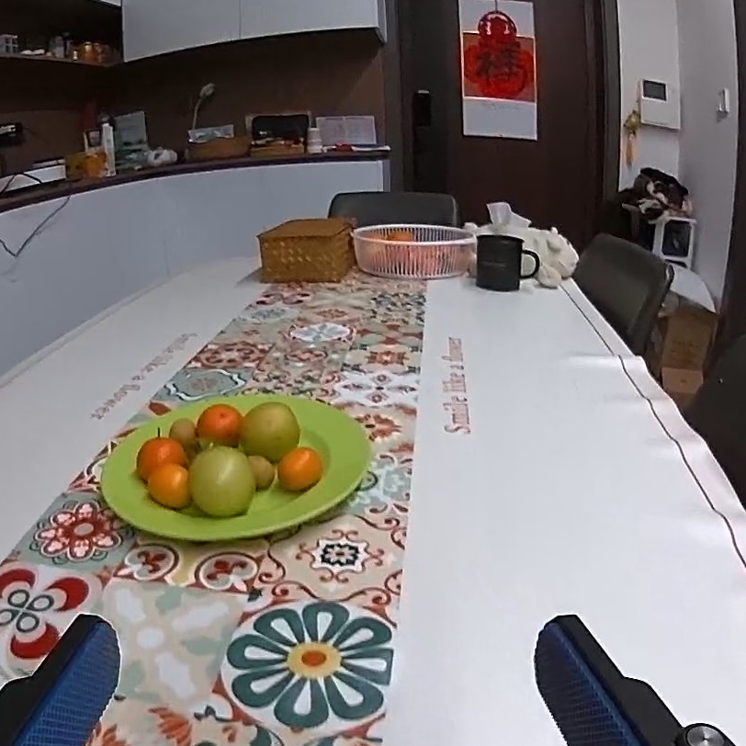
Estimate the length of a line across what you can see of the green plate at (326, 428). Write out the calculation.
Actual span: about 21.7 cm
Edges: (100, 482), (369, 453)
Span in the image = sqrt((369 - 100)^2 + (482 - 453)^2) = 271 px
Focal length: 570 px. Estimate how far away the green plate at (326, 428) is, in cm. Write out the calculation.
Depth = focal length * actual span / span in the image = 570 * 21.7 / 271 = 45.6 cm
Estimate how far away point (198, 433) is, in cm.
47.8
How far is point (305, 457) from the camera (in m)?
0.426
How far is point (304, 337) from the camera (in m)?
0.763
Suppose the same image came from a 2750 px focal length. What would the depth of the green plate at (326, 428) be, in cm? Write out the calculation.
Depth = focal length * actual span / span in the image = 2750 * 21.7 / 271 = 220.2 cm
